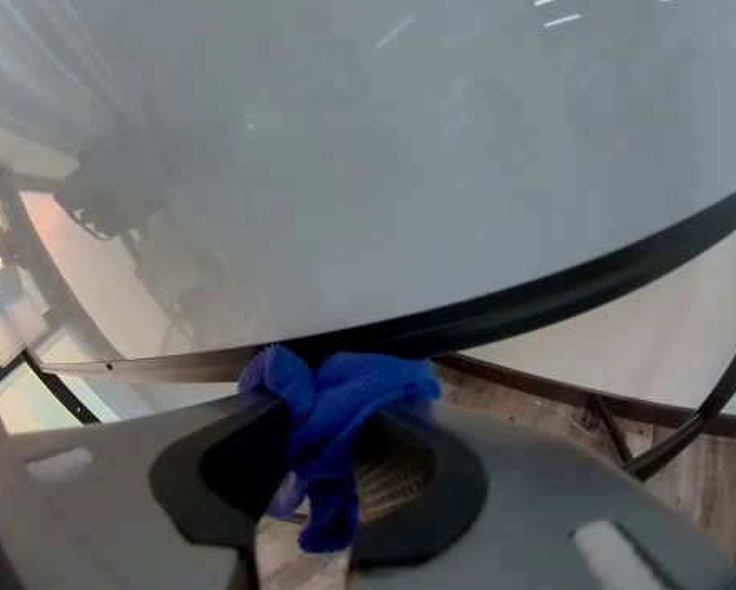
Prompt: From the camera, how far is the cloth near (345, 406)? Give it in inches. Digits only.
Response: 3.5

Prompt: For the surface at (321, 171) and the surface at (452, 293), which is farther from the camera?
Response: surface at (452, 293)

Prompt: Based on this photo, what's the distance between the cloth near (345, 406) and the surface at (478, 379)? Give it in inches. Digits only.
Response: 40.0

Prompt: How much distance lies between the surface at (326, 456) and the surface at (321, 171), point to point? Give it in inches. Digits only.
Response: 4.2

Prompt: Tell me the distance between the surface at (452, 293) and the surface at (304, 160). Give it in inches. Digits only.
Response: 2.7

